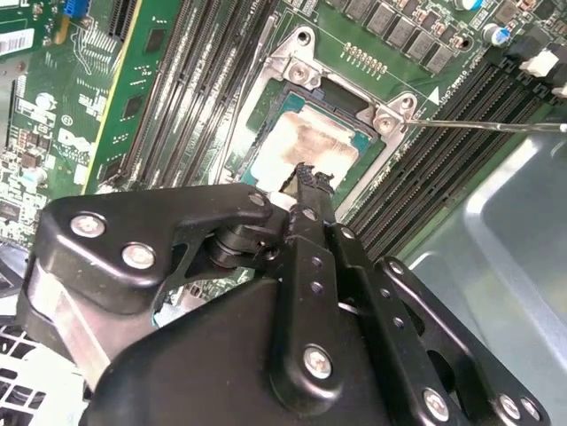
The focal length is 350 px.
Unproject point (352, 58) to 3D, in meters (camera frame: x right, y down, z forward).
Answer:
(0.031, -0.066, 0.152)

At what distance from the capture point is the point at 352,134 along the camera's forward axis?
16.5 centimetres

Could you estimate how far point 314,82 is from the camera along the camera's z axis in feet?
0.508

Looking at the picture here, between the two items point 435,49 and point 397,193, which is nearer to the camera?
point 435,49

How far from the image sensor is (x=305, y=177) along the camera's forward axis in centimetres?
15.8

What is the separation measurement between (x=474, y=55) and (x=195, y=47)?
0.120m

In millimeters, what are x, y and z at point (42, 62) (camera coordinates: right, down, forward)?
(-106, -66, 155)

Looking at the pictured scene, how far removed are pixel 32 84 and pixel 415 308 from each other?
187 mm

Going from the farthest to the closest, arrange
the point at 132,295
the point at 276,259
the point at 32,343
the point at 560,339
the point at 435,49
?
the point at 32,343 > the point at 435,49 > the point at 560,339 > the point at 276,259 > the point at 132,295

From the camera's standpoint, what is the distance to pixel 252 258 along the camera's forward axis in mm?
110

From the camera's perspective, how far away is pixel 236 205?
0.103 m

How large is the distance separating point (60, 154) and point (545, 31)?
23.2 cm

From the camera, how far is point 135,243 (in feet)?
0.233

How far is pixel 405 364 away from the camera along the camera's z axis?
72mm

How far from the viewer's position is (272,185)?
0.592 ft

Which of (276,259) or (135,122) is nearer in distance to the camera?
(276,259)

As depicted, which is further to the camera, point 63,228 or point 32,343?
point 32,343

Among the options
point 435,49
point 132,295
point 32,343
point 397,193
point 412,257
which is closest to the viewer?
point 132,295

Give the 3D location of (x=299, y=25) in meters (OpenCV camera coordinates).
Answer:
(0.008, -0.077, 0.145)

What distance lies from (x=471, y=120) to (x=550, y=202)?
5.0 centimetres

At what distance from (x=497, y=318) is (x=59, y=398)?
25.9cm

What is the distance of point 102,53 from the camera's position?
0.153m

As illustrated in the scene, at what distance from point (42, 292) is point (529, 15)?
0.191 metres
